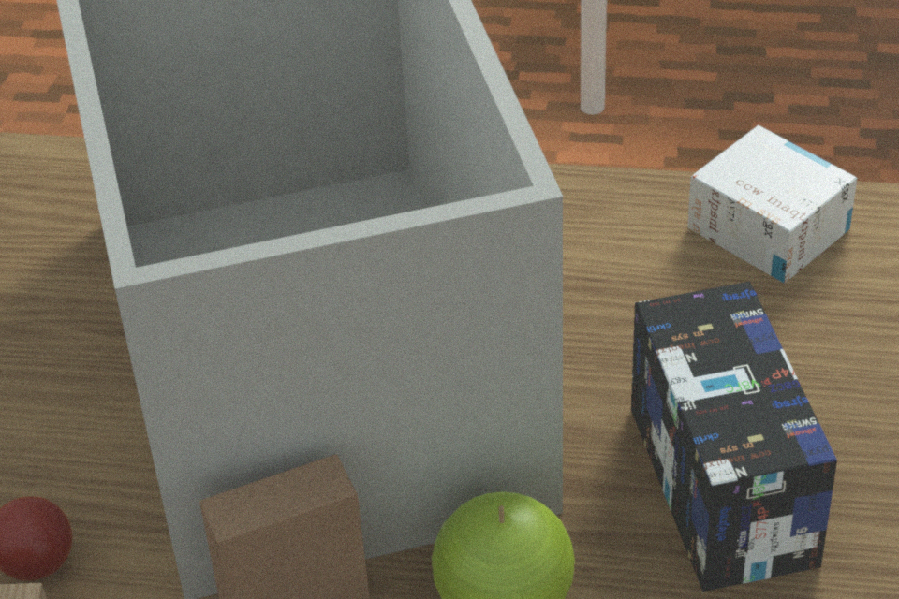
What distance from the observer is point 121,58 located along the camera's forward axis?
1096 millimetres

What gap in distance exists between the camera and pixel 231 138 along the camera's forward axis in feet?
3.79

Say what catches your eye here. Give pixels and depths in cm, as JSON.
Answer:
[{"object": "box", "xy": [771, 203], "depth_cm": 111.3}]

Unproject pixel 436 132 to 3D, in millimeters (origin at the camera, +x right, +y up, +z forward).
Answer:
(-7, 94, 1082)

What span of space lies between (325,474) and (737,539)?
0.20m

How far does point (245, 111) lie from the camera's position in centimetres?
114.5

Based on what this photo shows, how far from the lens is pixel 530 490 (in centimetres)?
99.0

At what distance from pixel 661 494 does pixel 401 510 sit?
0.14 m

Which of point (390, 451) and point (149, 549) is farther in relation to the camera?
point (149, 549)

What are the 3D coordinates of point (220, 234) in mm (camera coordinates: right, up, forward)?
(-139, 39, 1171)

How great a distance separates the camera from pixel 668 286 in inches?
44.38

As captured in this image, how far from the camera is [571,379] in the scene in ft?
3.53

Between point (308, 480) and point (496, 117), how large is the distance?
7.58 inches

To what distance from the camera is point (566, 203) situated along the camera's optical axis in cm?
118.3

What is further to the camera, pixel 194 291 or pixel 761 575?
pixel 761 575

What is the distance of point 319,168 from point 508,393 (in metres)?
0.30

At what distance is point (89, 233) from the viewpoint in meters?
1.18

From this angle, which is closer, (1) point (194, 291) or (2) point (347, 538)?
(1) point (194, 291)
